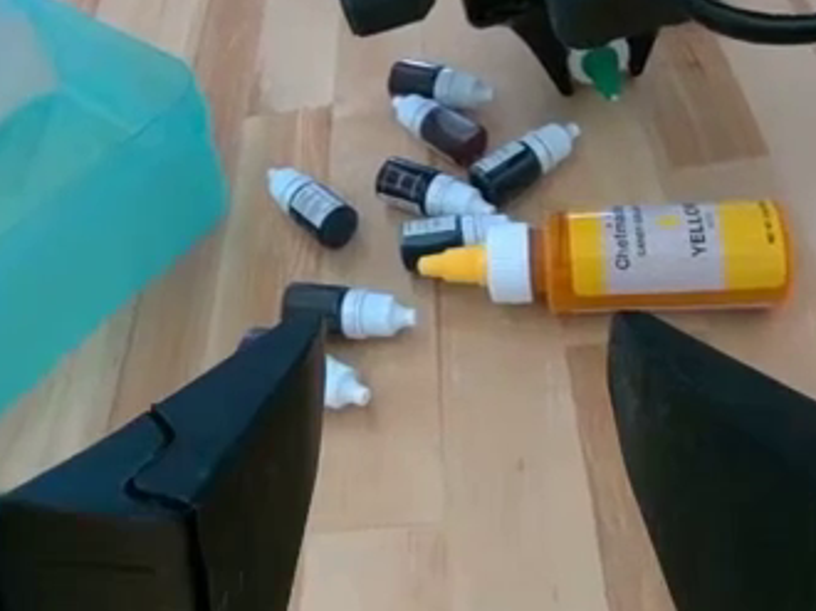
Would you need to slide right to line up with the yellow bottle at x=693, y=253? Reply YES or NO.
YES
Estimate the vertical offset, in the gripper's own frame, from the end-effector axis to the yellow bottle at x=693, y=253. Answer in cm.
4.1 cm down
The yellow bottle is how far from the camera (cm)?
approximately 24.8 cm
